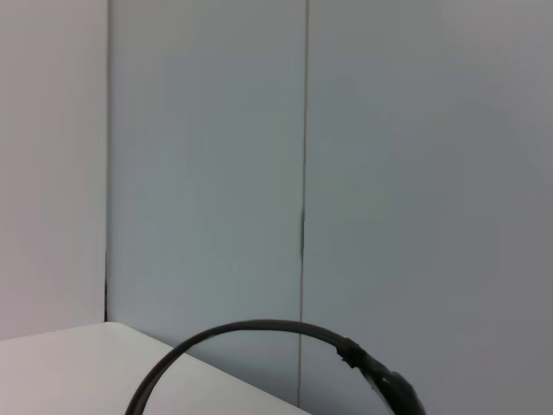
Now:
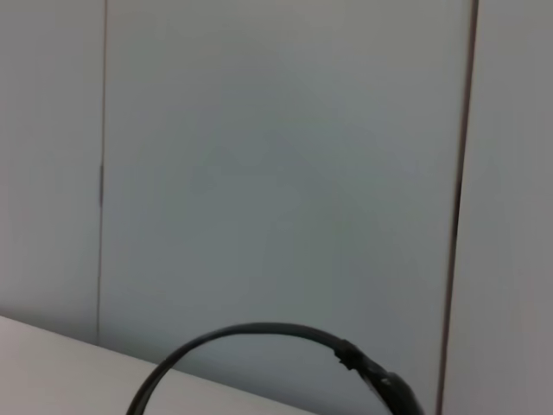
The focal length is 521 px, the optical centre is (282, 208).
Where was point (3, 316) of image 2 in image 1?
[205, 362]
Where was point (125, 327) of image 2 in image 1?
[328, 388]
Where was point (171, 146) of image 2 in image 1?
[380, 194]
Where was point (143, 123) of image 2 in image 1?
[348, 169]
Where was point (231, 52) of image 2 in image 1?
[456, 86]
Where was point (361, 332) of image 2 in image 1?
out of view
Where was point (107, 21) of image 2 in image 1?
[310, 64]
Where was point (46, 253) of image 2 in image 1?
[246, 301]
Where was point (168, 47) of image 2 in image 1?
[377, 87]
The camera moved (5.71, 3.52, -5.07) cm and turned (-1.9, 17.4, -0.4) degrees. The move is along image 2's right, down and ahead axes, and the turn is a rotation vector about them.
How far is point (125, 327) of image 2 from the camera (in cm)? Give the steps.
In image 1: (328, 388)
Lens distortion: small
Corrected for the turn = (328, 388) rotated by (1.9, -17.4, 0.4) degrees = (167, 372)
Shift in y = 372 - 327 = 45 px
Pixels from centre = 372 - 208 = 164 px
Depth = (focal length * move down - pixels from centre * move ahead) / shift = (521 * 3.52 - 164 * (-5.07)) / 45 = (1833.92 - (-831.48)) / 45 = 2665.4 / 45 = 59.2 cm
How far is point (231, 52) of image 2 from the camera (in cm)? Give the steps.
In image 1: (456, 86)
Lens distortion: small
Corrected for the turn = (456, 86) rotated by (1.9, -17.4, 0.4) degrees = (293, 75)
Shift in x = 293 - 231 = 62 px
Pixels from centre = 293 - 282 = 11 px
Depth = (focal length * move right - pixels from centre * move ahead) / shift = (521 * 5.71 - 11 * (-5.07)) / 62 = (2974.91 - (-55.77)) / 62 = 3030.68 / 62 = 48.9 cm
